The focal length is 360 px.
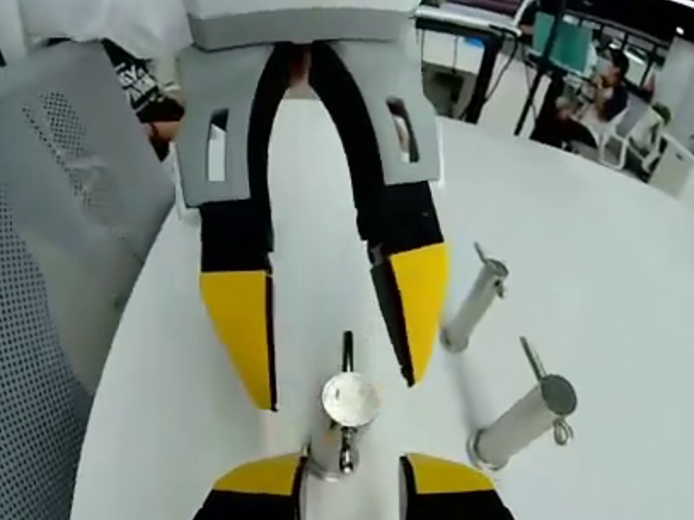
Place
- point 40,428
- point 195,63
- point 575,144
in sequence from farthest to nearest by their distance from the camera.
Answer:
point 575,144, point 40,428, point 195,63

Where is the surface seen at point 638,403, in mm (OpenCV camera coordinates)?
(222, 99, 192)

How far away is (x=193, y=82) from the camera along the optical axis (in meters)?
0.109

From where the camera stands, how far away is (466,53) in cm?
176.3

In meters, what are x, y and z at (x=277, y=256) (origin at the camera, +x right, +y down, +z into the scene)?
(-0.048, -0.003, 0.248)

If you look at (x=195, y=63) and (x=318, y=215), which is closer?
(x=195, y=63)

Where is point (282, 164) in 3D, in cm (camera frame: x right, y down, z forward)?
(-6.3, -9.5, 34.7)

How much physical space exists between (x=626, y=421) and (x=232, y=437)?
10.05 inches

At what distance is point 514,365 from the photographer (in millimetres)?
207

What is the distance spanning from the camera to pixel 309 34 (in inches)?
4.36

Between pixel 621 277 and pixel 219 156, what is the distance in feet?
1.277

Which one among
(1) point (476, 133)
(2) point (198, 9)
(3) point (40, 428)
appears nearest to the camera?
(2) point (198, 9)

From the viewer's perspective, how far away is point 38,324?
15.0 cm

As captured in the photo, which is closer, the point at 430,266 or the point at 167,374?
the point at 430,266

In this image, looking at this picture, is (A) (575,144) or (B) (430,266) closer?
(B) (430,266)

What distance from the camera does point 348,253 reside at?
26.1 cm

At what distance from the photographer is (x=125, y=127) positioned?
0.236 meters

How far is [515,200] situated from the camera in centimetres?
37.1

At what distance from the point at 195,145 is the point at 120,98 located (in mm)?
200

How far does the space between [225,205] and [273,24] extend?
0.064 meters

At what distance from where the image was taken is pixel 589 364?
21.5cm

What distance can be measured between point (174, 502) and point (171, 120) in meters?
0.968

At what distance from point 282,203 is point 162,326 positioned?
0.146 meters
